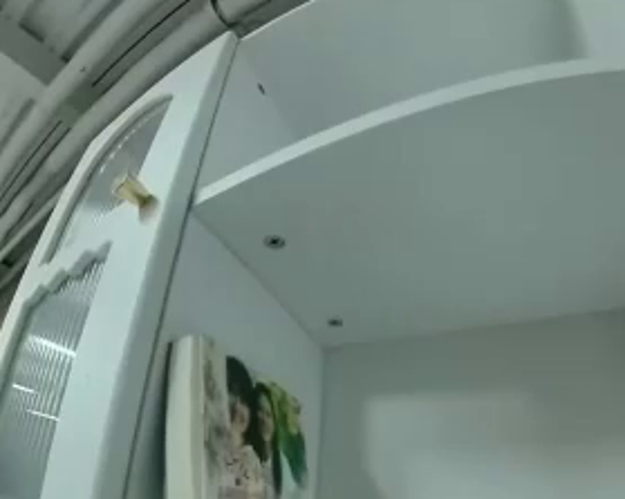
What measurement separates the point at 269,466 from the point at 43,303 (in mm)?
272

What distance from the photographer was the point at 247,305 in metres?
0.254

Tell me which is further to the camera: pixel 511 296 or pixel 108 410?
pixel 511 296

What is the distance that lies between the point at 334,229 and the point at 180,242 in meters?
0.103

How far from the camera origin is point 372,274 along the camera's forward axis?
0.281m

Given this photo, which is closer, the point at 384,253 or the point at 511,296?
the point at 384,253

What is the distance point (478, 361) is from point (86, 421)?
333mm

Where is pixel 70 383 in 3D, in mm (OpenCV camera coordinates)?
(-136, 69, 148)

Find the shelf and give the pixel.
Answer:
(536, 457)

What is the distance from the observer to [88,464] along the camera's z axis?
0.106 meters

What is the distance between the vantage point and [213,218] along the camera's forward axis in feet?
0.762

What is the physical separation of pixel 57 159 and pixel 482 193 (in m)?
1.487

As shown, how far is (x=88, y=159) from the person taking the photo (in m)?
0.450

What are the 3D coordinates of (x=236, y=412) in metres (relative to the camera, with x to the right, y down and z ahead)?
(-0.038, 0.087, 0.164)

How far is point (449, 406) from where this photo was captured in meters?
0.299

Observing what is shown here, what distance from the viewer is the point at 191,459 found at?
0.394 feet

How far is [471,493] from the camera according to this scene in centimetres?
24.2

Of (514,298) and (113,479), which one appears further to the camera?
(514,298)
